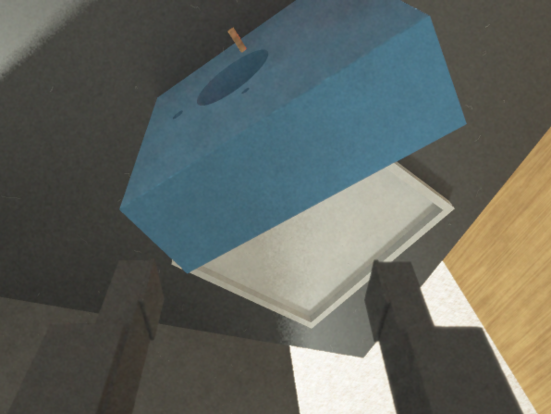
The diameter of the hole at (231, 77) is 4.9 centimeters.
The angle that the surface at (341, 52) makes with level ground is 90°.
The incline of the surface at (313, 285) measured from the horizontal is 0°.
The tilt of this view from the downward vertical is 36°.
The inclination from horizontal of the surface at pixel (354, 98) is 0°.
